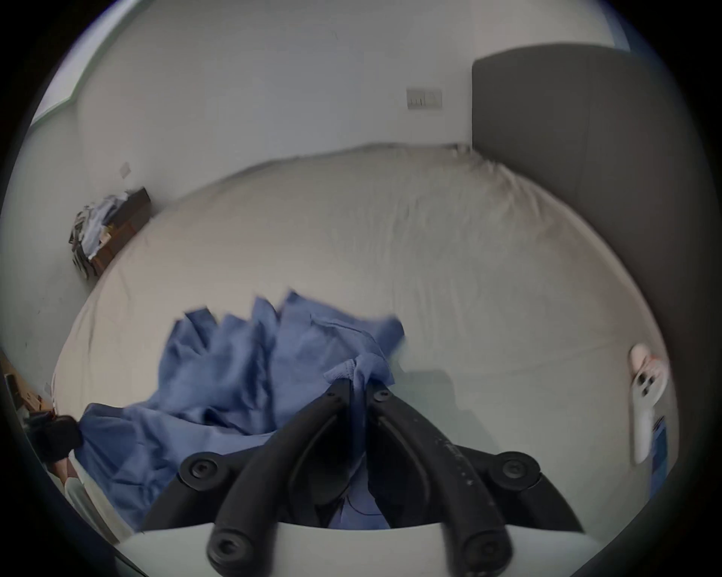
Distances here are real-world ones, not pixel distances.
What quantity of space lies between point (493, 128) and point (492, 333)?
0.90 metres

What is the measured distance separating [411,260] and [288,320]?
0.610ft

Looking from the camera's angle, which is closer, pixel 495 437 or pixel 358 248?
pixel 495 437

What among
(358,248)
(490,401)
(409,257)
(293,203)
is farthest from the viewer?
(293,203)

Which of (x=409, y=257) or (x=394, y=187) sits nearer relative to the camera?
(x=409, y=257)

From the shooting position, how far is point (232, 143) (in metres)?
0.86

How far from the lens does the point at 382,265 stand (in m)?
0.30

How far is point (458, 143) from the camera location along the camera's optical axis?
862 mm

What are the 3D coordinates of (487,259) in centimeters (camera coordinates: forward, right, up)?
(28.5, 19.2, 4.5)

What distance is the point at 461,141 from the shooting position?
2.802 ft

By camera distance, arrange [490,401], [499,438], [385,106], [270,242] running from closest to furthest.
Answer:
1. [499,438]
2. [490,401]
3. [270,242]
4. [385,106]

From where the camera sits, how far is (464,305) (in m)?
0.24

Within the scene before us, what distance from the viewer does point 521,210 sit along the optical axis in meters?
0.39

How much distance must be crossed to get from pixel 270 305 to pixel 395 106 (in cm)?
107.2

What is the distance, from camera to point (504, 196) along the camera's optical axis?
17.22 inches

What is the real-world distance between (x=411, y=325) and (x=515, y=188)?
58.1cm

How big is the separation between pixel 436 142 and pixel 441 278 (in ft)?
3.27

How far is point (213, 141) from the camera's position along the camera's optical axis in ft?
2.74

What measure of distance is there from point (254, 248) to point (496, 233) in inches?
17.82

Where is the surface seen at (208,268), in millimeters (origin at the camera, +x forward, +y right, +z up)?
(351, -302, 40)

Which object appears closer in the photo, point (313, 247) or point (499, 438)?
point (499, 438)

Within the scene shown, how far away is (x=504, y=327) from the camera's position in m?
0.21

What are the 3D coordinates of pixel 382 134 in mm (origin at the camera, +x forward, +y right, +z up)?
(875, 108, 768)
